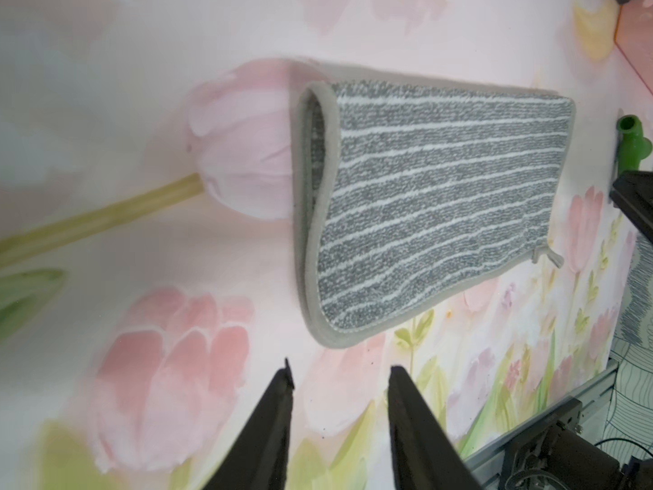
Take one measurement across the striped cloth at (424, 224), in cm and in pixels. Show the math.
Physical size ≈ 12.9 cm
Endpoints: (417, 313), (436, 88)
Apparent size = √((436 - 417)² + (313 - 88)²) = 226 px
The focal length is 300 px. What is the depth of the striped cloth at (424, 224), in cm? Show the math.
Depth = focal length × physical size / apparent size = 300 × 12.9 / 226 = 17.1 cm
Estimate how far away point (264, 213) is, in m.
0.13
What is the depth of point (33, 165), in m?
0.09
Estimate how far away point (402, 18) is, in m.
0.16
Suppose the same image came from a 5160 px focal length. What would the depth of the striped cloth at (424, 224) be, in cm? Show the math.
Depth = focal length × physical size / apparent size = 5160 × 12.9 / 226 = 294.5 cm
